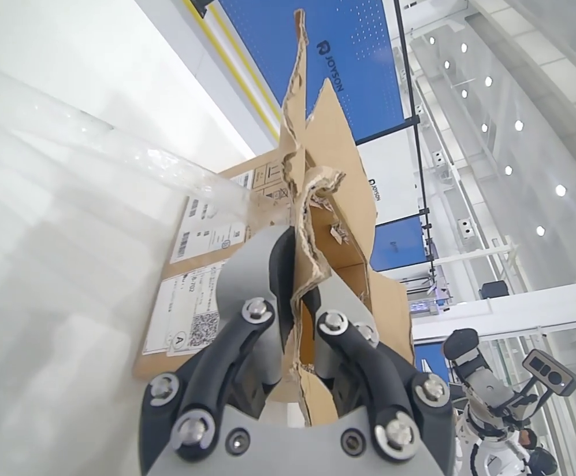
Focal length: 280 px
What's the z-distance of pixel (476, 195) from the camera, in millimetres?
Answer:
6239 mm.
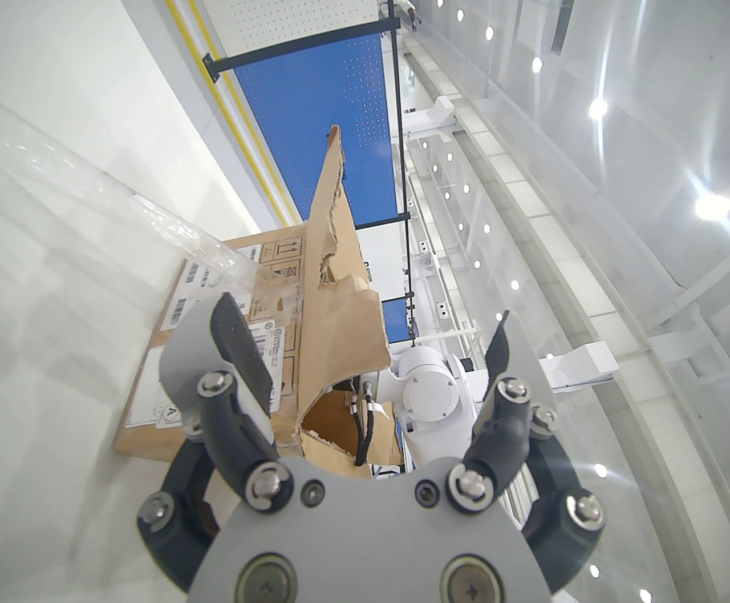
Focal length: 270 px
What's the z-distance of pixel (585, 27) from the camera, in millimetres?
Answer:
4152 mm.
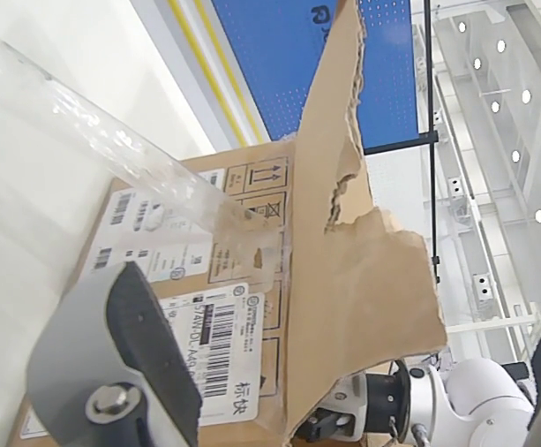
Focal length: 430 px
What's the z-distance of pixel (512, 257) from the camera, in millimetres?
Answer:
6448 mm.
